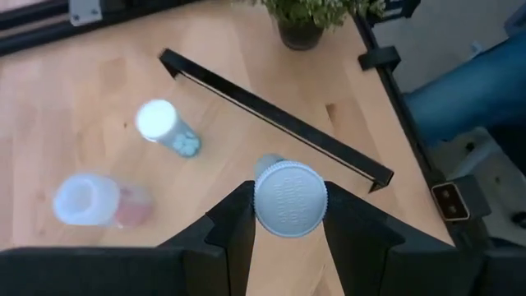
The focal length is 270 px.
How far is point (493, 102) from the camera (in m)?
0.52
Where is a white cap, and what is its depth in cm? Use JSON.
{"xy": [291, 198], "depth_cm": 9.9}
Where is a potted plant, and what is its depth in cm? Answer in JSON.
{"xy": [306, 16], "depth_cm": 28.1}
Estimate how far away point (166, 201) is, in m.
0.22
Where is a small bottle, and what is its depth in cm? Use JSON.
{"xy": [163, 128], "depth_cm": 17.0}
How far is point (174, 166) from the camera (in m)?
0.23
